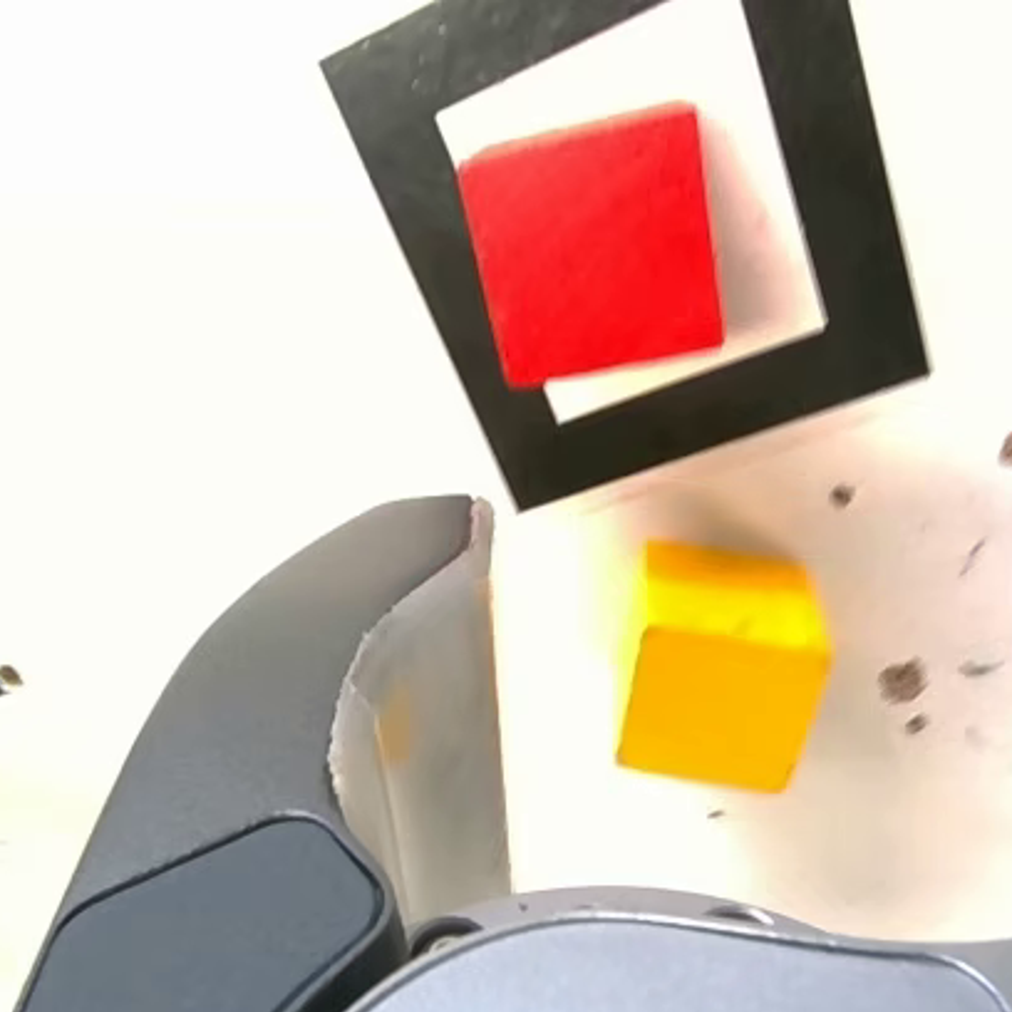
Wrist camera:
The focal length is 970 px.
Input: If the photo is revealed on screen with a downward wipe, which of the yellow cube at (x=718, y=663) or the red cube at (x=594, y=244) shows up first?
Output: the red cube
Input: Suppose a fan blew on the yellow cube at (x=718, y=663) from the side that faces the centre of the picture. Which way would it get pushed, left or right?
Output: right
